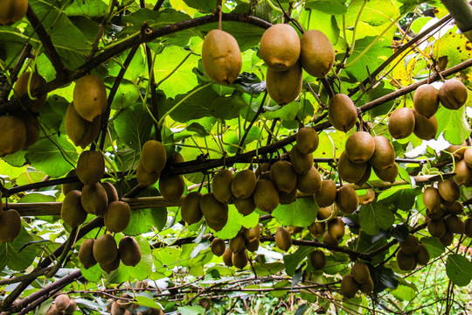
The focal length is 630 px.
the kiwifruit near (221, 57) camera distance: 0.73 m
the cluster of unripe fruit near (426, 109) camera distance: 0.96 m
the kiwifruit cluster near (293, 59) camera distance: 0.74 m
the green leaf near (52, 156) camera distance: 1.10 m
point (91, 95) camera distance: 0.80 m
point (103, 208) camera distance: 0.98 m
